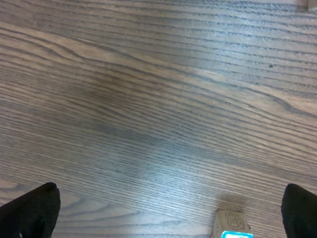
The fingertips would draw level with the cream block located at (231, 220) after a forward move of 3.3 inches.
The lateral move that lines the hand up with the cream block located at (231, 220) is 2.6 inches right.
To line up on the cream block located at (231, 220), the camera view shows the gripper should go down.
